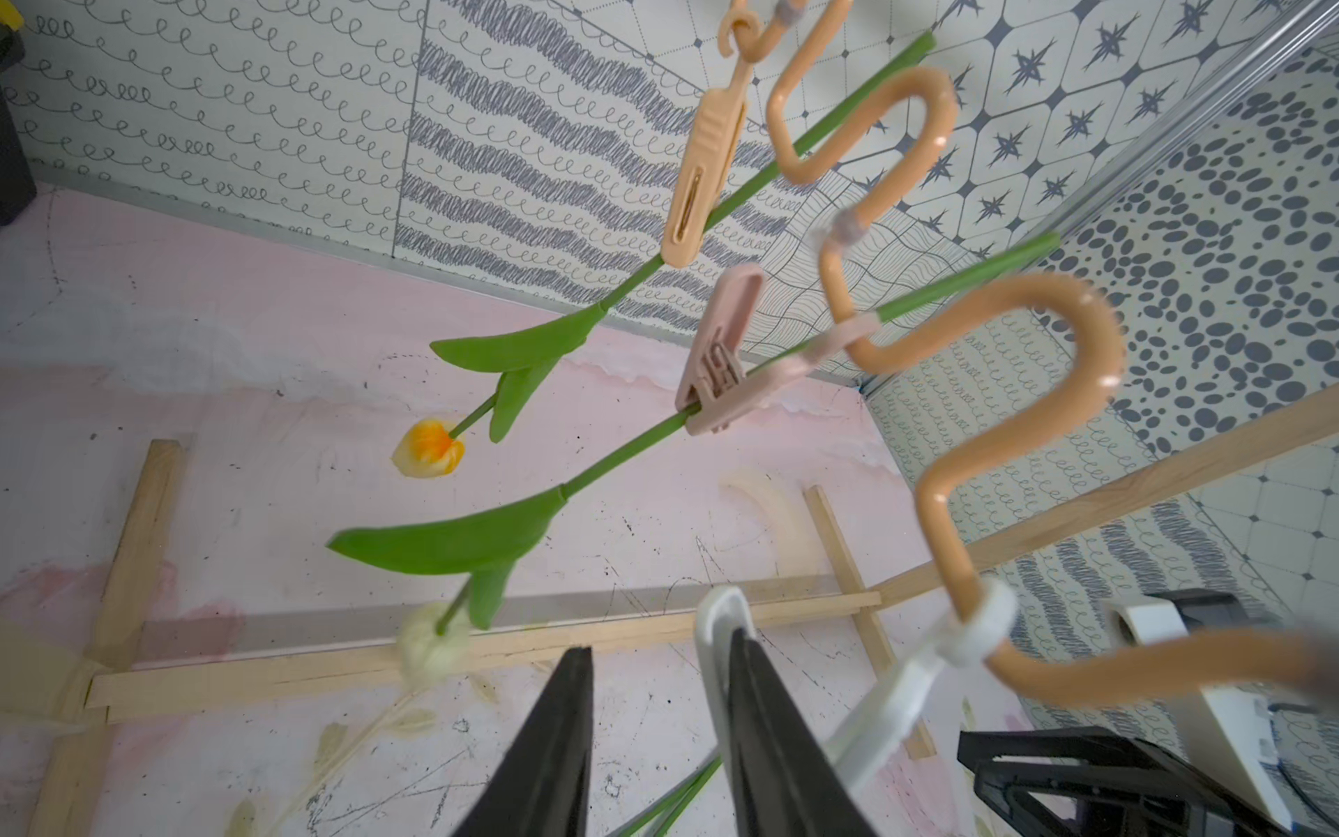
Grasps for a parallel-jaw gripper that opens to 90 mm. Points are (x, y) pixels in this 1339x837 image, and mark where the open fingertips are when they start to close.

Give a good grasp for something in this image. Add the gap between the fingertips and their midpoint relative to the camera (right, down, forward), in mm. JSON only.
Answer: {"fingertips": [[471, 634], [490, 484]], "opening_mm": 69, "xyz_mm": [-85, 64, 223]}

